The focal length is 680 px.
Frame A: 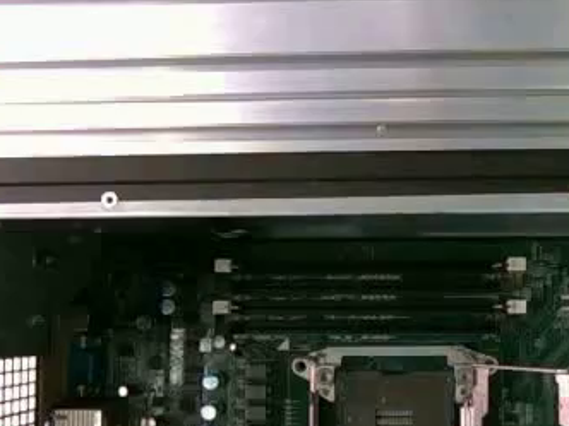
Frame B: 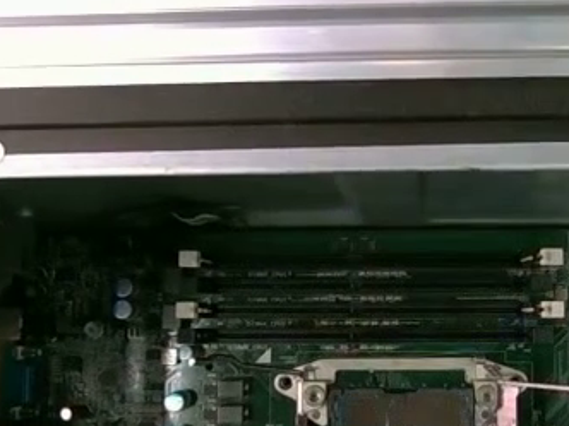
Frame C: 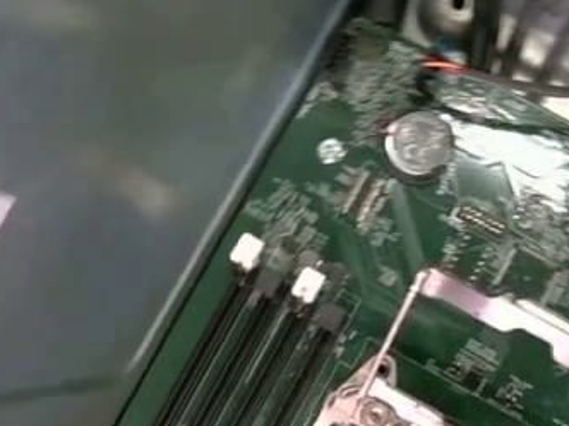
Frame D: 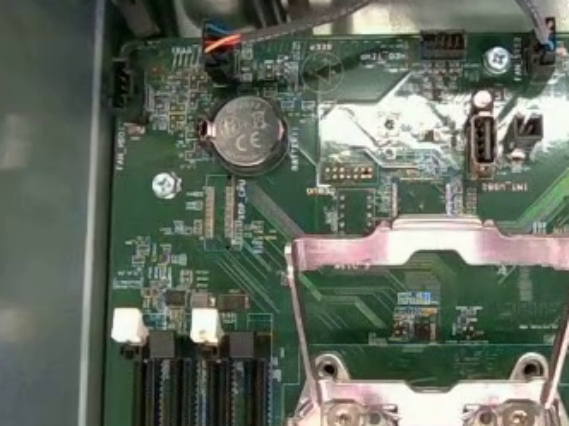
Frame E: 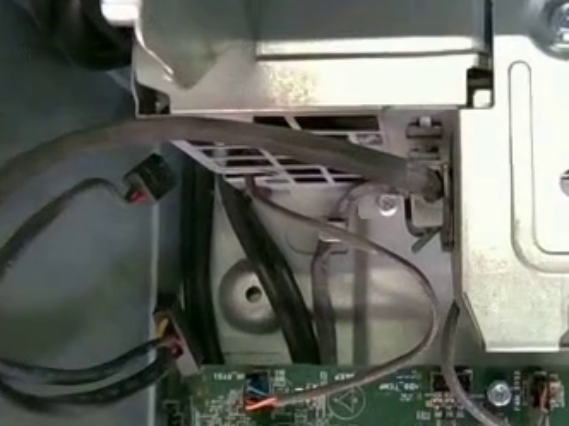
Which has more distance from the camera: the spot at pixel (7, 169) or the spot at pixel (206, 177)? It would be the spot at pixel (206, 177).
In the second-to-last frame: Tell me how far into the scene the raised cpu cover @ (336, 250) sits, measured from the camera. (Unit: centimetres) Approximately 18.5cm.
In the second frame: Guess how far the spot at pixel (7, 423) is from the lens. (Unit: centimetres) Somewhere near 28.2cm.
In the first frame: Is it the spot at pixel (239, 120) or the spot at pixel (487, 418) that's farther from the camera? The farther one is the spot at pixel (239, 120).
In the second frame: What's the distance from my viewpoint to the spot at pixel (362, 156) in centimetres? Around 13.5cm.
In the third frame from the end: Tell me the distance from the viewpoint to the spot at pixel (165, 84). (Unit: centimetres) The spot at pixel (165, 84) sits about 14.7cm away.
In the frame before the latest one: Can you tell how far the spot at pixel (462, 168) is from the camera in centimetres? About 18.7cm from the camera.
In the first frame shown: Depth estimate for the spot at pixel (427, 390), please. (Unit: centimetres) Estimated at 32.4cm.
